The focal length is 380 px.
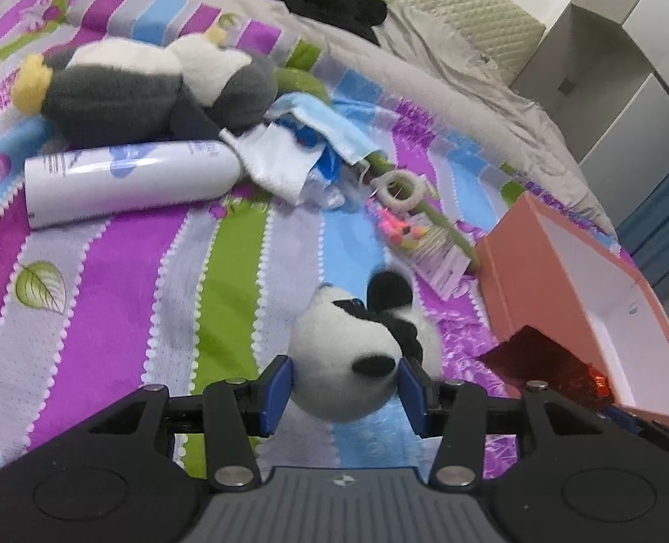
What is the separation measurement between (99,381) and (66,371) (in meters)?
0.025

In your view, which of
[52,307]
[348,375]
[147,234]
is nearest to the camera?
[348,375]

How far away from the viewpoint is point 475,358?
340 millimetres

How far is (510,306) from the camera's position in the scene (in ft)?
1.279

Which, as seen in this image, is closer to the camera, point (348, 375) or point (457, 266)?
point (348, 375)

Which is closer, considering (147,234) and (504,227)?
(147,234)

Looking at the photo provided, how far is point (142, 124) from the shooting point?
0.314m

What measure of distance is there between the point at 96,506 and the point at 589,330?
34.3 cm

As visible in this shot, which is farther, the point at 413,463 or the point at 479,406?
the point at 413,463

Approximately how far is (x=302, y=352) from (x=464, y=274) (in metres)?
0.361

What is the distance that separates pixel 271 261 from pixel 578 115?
222.5 cm

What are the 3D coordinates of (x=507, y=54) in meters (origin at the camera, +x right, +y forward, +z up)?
(0.925, 1.632, 1.181)

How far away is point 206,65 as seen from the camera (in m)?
0.346

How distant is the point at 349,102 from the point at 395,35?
0.523m

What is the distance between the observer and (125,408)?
0.258 ft

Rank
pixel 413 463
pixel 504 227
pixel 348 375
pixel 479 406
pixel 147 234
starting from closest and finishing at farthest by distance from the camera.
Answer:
1. pixel 479 406
2. pixel 348 375
3. pixel 413 463
4. pixel 147 234
5. pixel 504 227

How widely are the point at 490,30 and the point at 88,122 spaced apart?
198.9 cm

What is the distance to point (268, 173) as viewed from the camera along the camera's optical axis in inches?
14.69

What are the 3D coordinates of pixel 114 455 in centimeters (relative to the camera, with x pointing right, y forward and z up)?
(-4.4, 5.9, -3.6)

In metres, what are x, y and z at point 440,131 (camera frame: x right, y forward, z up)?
(0.201, 0.664, 0.269)

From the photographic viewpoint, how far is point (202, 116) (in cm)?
36.1

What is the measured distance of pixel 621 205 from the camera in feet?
6.204

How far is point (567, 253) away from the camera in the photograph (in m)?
0.485
